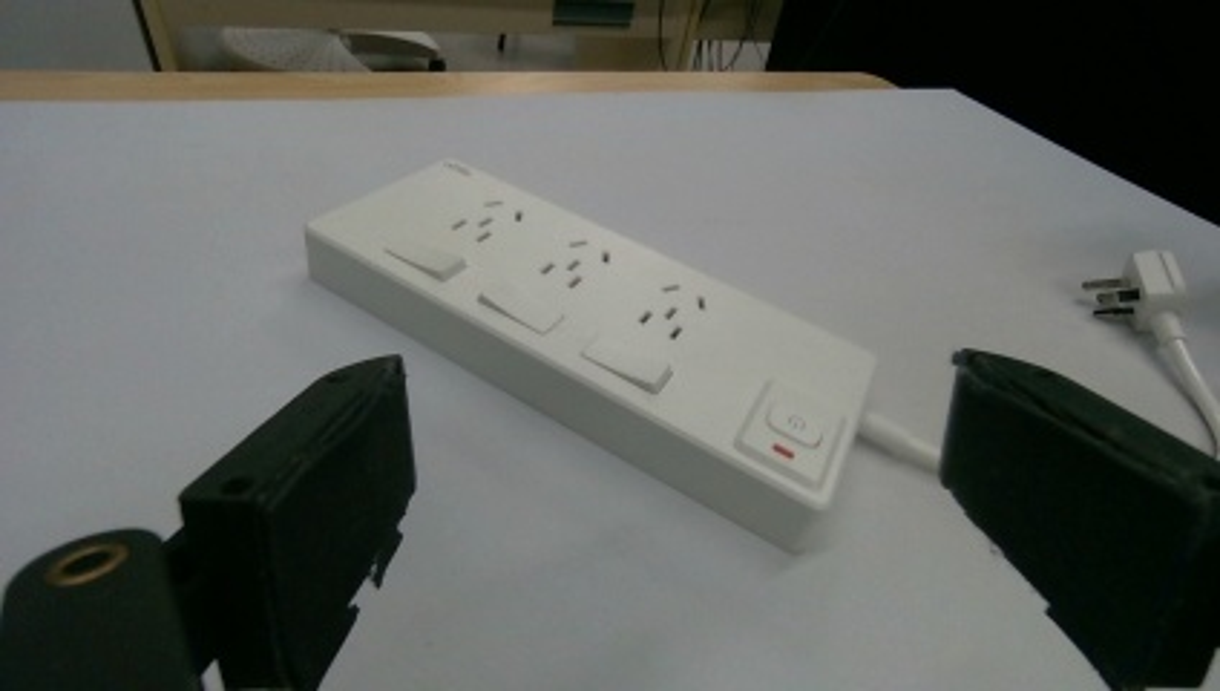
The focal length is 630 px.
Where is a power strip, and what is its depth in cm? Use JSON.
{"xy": [689, 375], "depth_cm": 21.4}
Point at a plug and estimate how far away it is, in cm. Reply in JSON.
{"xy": [1146, 295], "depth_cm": 31.8}
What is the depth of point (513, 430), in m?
0.214
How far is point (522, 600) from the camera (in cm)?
17.1
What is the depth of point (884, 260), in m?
0.349
